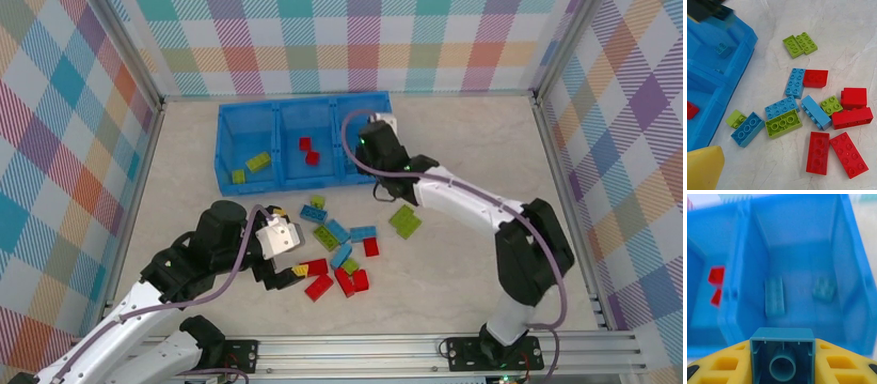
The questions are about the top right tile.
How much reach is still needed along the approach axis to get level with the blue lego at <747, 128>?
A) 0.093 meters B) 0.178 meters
B
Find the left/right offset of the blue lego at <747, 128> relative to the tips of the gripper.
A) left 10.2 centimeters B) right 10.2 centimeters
A
